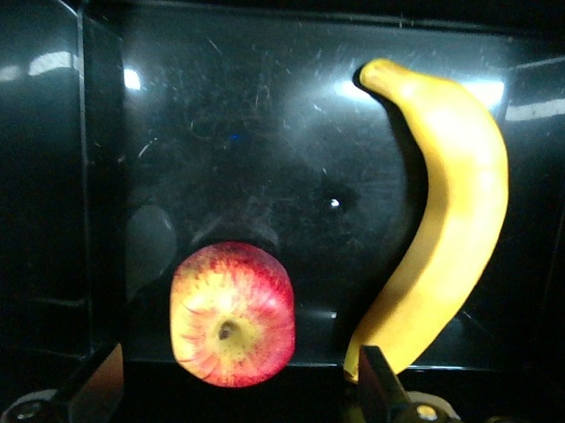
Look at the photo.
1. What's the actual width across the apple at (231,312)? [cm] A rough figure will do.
roughly 6 cm
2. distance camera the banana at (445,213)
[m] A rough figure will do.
Looks like 0.22 m.
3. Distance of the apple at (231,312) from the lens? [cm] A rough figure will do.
Maybe 19 cm.
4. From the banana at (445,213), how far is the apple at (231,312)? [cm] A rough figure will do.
About 13 cm, straight-line.
